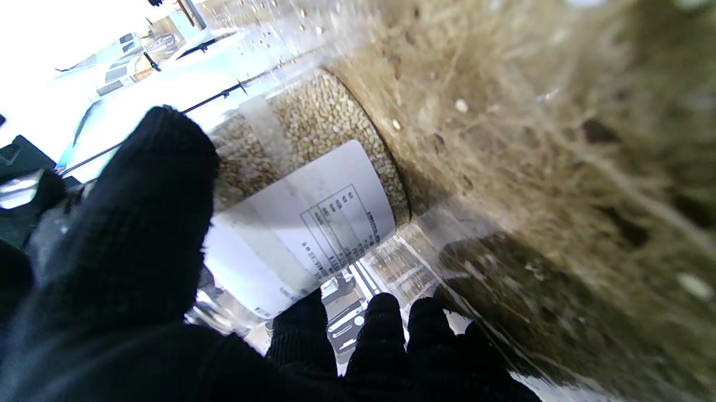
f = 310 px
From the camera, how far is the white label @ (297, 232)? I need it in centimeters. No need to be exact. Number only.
10
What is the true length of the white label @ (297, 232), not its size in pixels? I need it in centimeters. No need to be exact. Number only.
6
